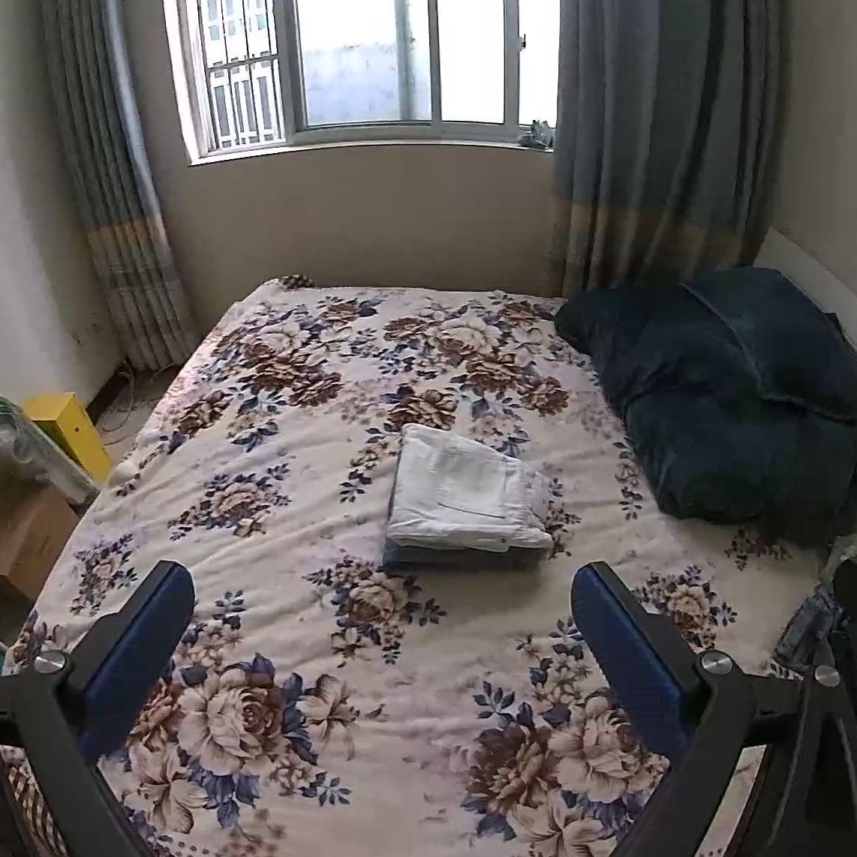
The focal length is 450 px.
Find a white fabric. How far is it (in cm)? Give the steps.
Position in the image: (461, 494)
Edges: (396, 482), (546, 504)
Size in pixels = sqrt((546 - 396)**2 + (504 - 482)**2) = 152 px
Real size ~ 26.6 cm
Distance = focal length * real size / size in pixels = 450 * 26.6 / 152 = 78.8 cm
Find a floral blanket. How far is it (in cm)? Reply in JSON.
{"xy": [345, 727], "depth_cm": 56.5}
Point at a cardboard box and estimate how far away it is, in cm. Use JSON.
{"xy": [40, 530], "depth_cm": 114.6}
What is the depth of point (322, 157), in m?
1.427
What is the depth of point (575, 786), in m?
0.474
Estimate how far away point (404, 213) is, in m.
1.524
